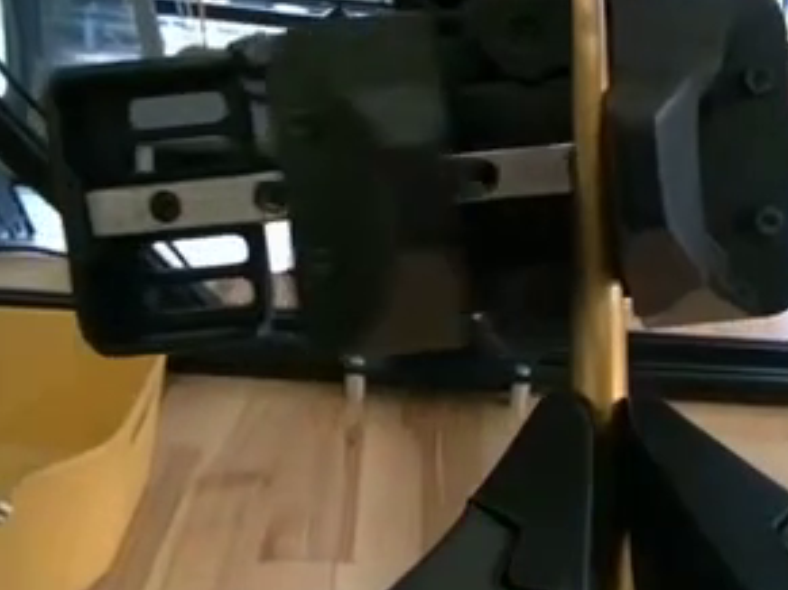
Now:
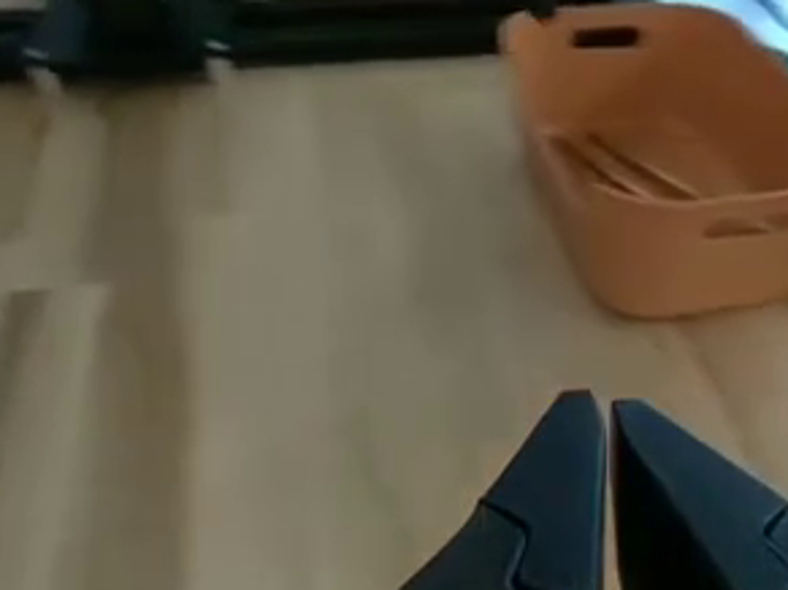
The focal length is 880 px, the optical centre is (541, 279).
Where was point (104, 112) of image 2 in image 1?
[409, 425]
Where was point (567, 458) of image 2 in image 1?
on the gripper
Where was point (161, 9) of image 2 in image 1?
[474, 331]
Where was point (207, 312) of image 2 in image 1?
out of view
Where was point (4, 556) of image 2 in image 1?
out of view
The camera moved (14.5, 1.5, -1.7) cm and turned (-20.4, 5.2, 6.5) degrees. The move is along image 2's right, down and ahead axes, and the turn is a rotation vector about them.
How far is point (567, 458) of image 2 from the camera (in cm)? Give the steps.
Match in image 1: it moves with the camera, so can't triangulate
Depth by eye ≈ 8.3 cm
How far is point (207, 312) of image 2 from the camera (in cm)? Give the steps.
Match in image 1: out of view, so can't triangulate
Depth by eye ≈ 41.5 cm
